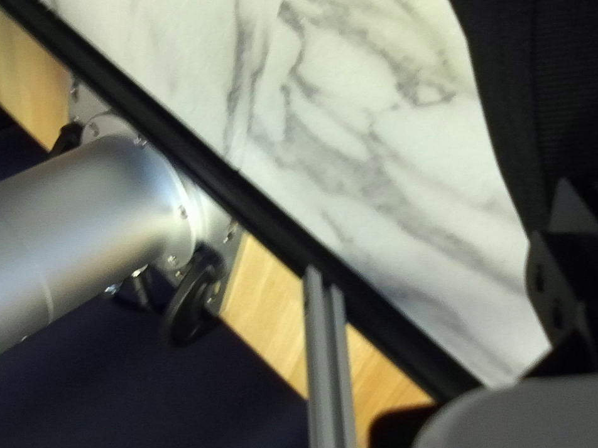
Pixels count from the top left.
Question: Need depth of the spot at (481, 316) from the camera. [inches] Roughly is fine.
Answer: 13 inches.

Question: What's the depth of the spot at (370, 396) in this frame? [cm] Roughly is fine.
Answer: 45 centimetres.

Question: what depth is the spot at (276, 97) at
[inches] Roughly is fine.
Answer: 15 inches.

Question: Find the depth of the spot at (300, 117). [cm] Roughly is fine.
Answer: 36 centimetres.

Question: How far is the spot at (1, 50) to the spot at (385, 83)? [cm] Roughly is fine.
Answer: 40 centimetres.

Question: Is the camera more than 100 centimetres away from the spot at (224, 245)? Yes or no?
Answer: No.

